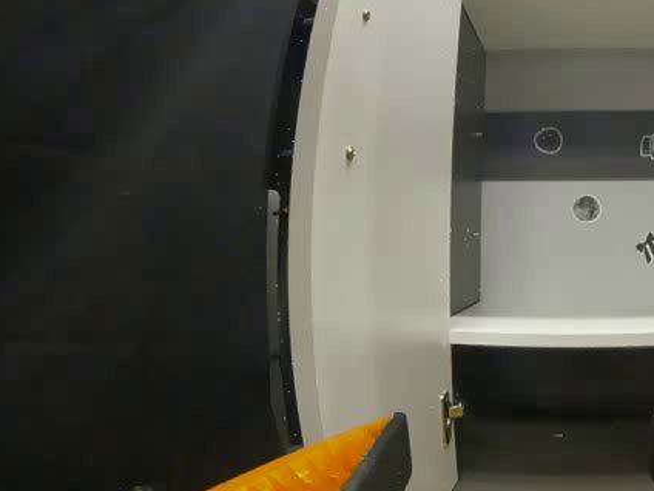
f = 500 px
Tell me how much more distant the surface at (300,19) is than the surface at (384,139). No need to be exact.
89 cm

Tell me how much more distant the surface at (485,281) is than the surface at (337,6). No need to be exact.
48 cm

Tell me how much more distant the surface at (606,255) is than the surface at (429,388). No need to be exact.
24 cm

Range to the surface at (576,260)? No need to be exact.
65 cm

Using depth, how far is the surface at (429,388) from the surface at (485,281)? No need to be exact.
38 cm

